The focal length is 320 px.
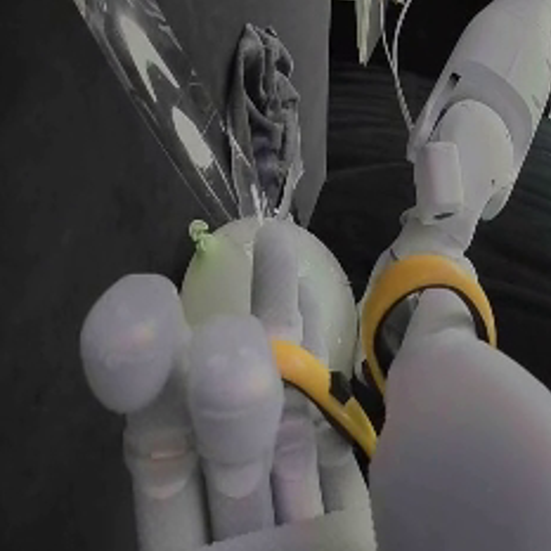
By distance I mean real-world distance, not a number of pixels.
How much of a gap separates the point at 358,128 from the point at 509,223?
931mm

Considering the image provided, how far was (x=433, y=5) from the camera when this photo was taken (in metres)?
1.986

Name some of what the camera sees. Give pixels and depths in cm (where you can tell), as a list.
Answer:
- yellow handles (381, 334)
- balloon (223, 284): 22.8 cm

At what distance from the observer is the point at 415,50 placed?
2.264m

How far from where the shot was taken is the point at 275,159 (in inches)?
17.77

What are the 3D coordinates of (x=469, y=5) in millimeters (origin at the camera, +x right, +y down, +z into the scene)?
(1258, -1726, 1857)

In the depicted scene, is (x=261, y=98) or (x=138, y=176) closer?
(x=138, y=176)

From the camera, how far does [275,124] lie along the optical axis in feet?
1.389

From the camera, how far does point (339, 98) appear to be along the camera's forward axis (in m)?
2.050

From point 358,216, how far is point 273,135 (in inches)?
35.16

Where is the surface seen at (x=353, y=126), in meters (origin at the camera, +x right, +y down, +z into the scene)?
(0.407, -0.696, 1.769)

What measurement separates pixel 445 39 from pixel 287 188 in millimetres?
2425

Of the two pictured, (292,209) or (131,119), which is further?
(292,209)

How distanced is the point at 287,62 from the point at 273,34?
45 millimetres

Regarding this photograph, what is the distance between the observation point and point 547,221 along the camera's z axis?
1187 millimetres

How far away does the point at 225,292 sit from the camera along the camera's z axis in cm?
22.6

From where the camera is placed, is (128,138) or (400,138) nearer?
(128,138)

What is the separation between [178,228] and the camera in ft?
0.940
